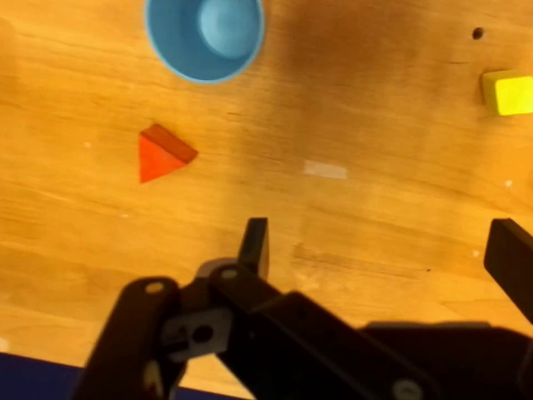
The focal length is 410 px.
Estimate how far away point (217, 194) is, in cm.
40.8
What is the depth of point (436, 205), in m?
0.400
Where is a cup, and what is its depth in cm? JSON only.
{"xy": [206, 32], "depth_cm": 35.4}
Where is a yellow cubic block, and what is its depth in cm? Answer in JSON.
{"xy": [507, 85], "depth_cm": 33.3}
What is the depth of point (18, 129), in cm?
39.6
